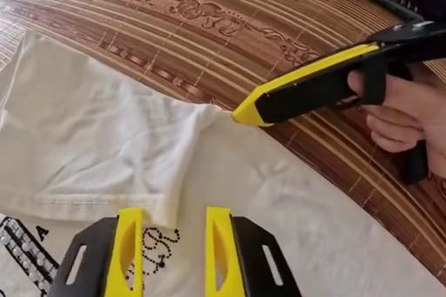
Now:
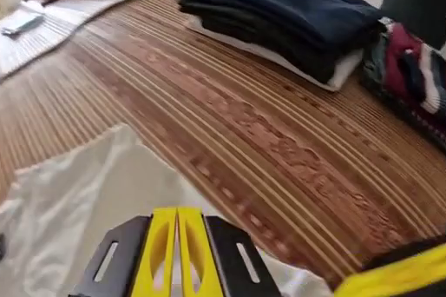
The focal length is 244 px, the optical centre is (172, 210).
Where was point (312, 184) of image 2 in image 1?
[214, 28]
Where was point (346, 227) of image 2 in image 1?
[259, 58]
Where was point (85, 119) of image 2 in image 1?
[9, 49]
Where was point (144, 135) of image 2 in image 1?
[58, 41]
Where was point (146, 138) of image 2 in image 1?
[59, 42]
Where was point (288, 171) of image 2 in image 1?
[189, 24]
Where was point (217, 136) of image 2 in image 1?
[119, 17]
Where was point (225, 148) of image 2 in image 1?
[127, 23]
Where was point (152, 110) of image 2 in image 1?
[63, 19]
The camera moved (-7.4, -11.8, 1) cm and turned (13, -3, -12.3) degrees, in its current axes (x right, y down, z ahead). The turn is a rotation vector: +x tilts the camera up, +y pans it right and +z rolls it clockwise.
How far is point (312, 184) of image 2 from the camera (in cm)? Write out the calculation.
Match in image 1: (214, 28)
Lens distortion: too large to triangulate
Estimated depth: about 29.9 cm
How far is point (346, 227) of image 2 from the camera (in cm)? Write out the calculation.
Match in image 1: (259, 58)
Lens distortion: too large to triangulate
Estimated depth: about 26.9 cm
